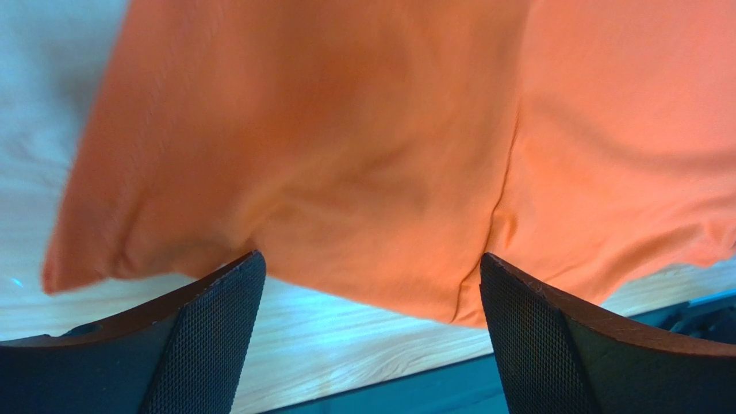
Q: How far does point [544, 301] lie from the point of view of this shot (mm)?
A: Looks like 92 millimeters.
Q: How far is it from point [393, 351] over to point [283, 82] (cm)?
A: My estimate is 17.9 centimeters.
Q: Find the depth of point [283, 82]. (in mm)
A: Roughly 119 millimeters.
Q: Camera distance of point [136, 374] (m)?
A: Depth: 0.067 meters.
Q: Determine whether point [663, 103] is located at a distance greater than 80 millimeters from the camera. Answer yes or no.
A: yes
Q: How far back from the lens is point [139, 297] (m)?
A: It's about 0.145 meters away.
